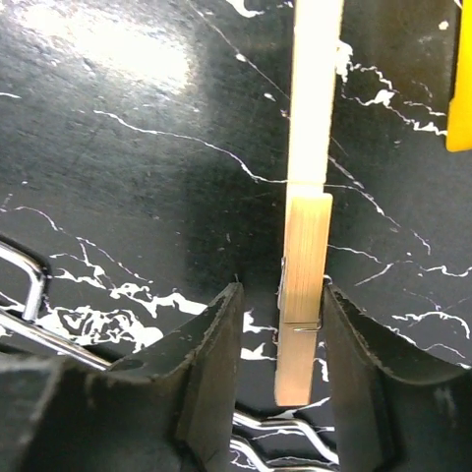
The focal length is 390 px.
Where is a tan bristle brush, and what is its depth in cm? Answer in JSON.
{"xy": [317, 17], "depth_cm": 11.2}
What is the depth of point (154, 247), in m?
0.142
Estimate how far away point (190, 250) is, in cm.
14.4
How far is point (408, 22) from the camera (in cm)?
12.1
